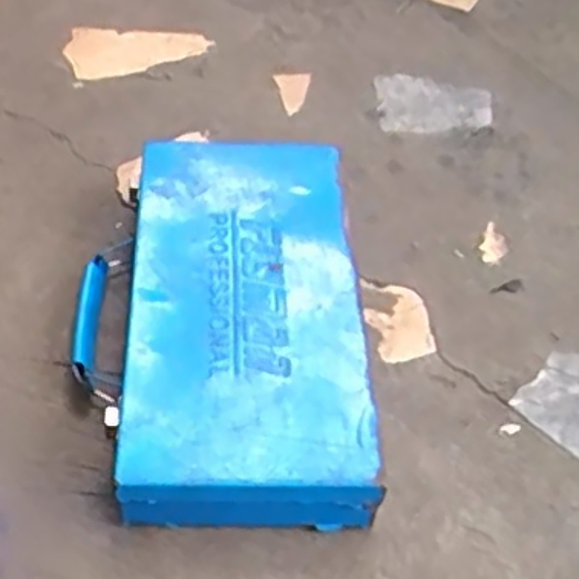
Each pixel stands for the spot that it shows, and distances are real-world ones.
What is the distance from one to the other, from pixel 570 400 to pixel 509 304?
9.4cm

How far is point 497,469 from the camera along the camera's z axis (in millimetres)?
557

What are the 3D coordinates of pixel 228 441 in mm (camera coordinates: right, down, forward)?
(-35, 87, 492)

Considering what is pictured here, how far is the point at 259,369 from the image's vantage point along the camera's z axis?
0.532 metres

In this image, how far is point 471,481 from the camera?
1.796 feet

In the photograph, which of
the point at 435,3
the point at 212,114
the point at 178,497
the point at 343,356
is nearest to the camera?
the point at 178,497

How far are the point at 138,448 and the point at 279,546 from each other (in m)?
0.101

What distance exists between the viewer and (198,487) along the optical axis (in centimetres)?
47.7

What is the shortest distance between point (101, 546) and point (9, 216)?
0.934ft

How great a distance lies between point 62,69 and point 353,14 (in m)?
0.307

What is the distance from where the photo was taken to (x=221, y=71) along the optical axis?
832 mm

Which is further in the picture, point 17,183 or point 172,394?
point 17,183

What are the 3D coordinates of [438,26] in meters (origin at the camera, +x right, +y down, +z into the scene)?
(0.154, -0.272, 0.951)

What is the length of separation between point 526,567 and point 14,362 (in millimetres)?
350

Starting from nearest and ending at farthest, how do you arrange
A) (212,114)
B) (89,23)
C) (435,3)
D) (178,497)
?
(178,497) < (212,114) < (89,23) < (435,3)

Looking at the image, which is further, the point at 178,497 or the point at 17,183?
the point at 17,183

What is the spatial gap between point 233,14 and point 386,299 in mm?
416

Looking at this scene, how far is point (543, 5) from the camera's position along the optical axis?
979 millimetres

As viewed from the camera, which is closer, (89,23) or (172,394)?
(172,394)

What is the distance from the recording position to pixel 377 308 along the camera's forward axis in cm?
63.8

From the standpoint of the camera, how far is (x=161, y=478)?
18.70 inches

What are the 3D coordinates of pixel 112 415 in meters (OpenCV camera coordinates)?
(-0.103, 0.074, 0.501)

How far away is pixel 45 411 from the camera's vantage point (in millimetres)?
564
